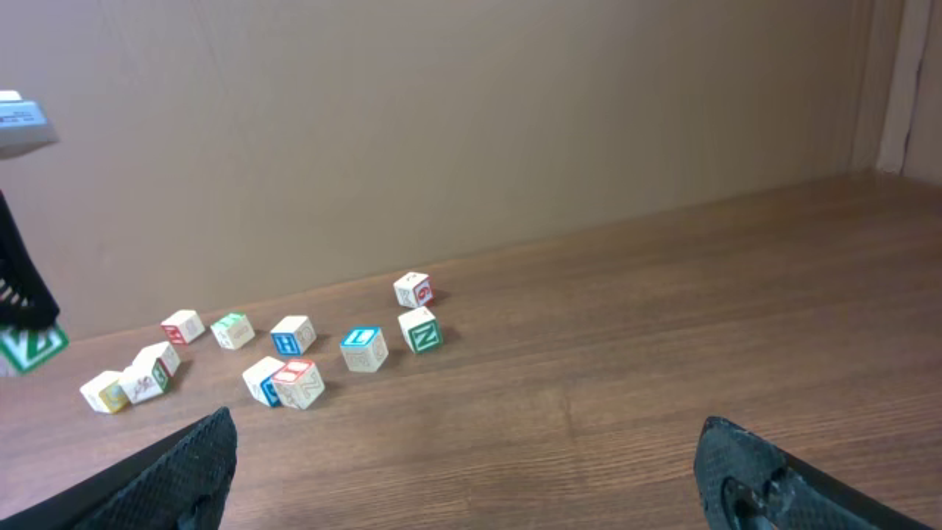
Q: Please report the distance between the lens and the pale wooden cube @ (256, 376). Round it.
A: Roughly 0.43m from the viewpoint.
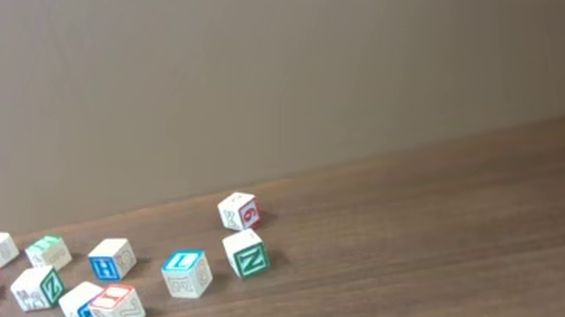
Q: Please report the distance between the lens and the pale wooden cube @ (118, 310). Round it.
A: Roughly 0.41m from the viewpoint.
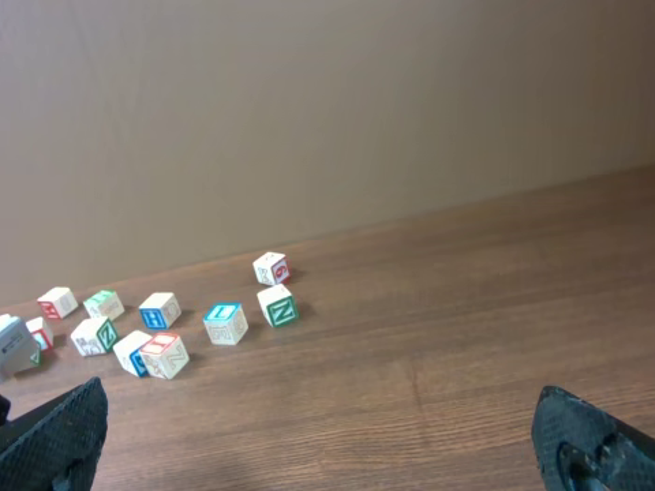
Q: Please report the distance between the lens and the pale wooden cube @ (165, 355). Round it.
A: Roughly 0.41m from the viewpoint.
